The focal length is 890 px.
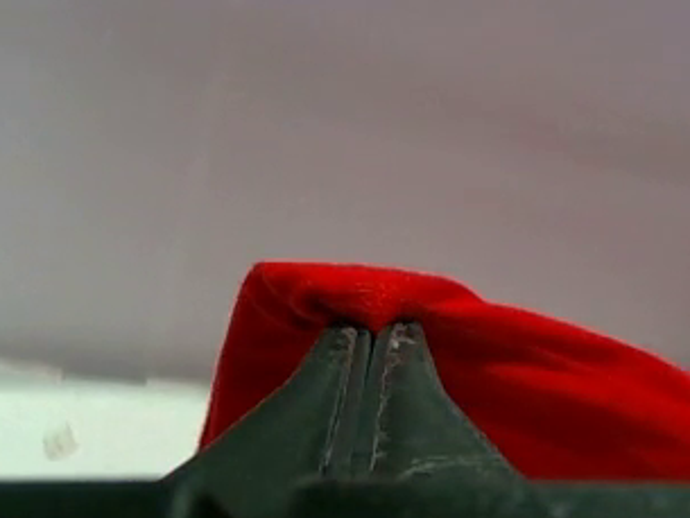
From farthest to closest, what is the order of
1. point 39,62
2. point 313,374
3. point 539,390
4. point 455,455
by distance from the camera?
point 39,62 > point 539,390 > point 313,374 > point 455,455

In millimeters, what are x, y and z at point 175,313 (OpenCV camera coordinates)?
(-151, 48, 817)

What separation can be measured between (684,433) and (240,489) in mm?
140

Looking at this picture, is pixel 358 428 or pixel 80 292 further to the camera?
pixel 80 292

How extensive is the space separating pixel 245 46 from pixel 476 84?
17.9cm

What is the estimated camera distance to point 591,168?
29.62 inches

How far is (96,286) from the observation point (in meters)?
0.79

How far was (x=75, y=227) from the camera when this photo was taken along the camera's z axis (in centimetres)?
74.0

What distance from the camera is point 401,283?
0.17m

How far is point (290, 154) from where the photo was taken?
71.2 centimetres

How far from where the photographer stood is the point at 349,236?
77.6 centimetres

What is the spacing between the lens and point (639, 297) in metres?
0.87

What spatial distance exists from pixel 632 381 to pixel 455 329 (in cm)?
4.5

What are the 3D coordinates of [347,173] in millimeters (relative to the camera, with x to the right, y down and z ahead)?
(3, -71, 728)

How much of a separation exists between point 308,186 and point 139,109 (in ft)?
0.49

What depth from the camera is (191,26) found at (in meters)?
0.63

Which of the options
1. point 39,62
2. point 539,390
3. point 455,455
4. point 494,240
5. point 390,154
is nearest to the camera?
point 455,455

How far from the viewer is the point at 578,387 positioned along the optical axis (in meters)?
0.19

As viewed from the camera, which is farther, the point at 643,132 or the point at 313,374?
the point at 643,132

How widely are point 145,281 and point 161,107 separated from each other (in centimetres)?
18.0

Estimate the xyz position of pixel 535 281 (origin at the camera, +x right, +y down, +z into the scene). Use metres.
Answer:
(0.182, 0.021, 0.840)

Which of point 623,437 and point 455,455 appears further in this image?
point 623,437

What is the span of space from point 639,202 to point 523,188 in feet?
0.37
